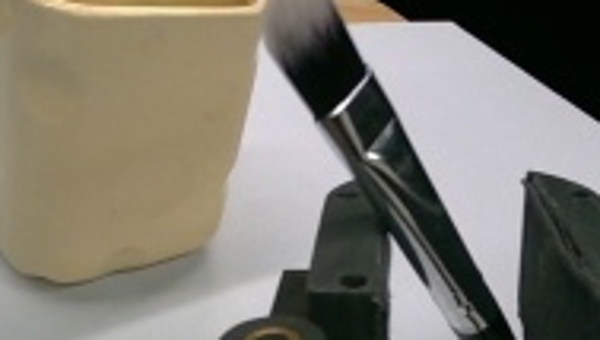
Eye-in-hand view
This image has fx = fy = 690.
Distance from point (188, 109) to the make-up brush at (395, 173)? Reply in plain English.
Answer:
Estimated: 16cm.
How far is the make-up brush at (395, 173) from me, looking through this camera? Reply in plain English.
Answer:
I'd say 9cm.
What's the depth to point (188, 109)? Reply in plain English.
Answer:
Estimated at 23cm.
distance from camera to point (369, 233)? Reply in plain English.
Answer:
9cm from the camera.
